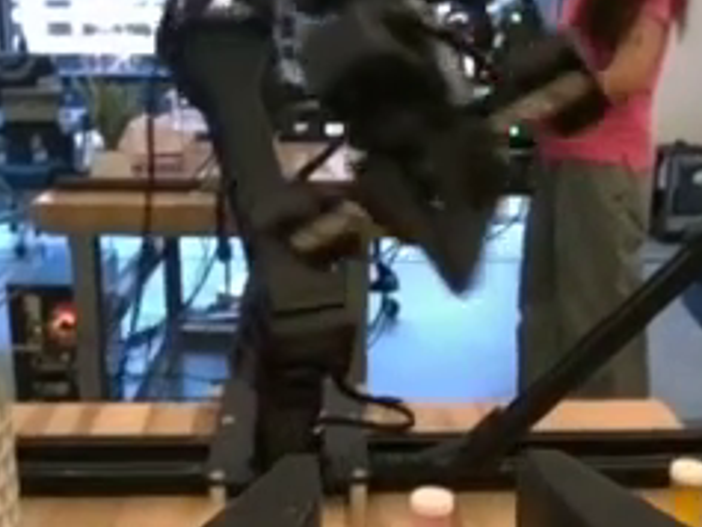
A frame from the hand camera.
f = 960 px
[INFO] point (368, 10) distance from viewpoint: 0.443 m
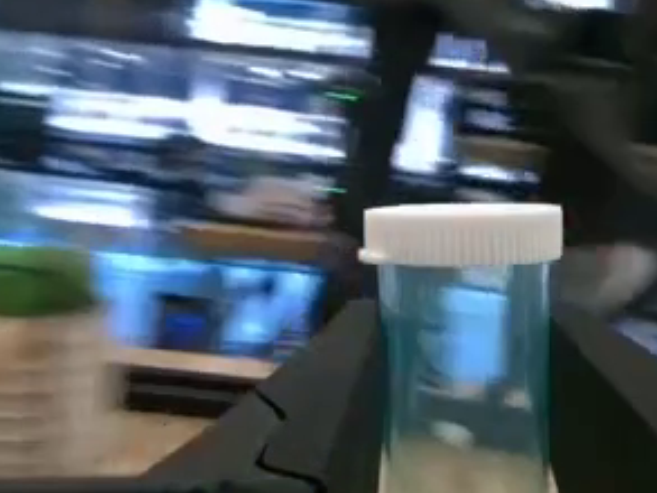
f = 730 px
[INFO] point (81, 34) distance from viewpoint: 3.969 m
